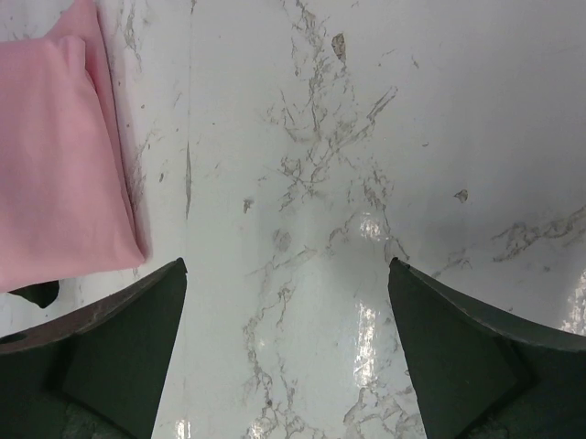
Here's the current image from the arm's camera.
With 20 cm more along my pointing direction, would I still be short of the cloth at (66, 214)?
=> No.
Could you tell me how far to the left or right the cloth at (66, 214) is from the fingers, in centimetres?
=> 16.7 cm to the left.
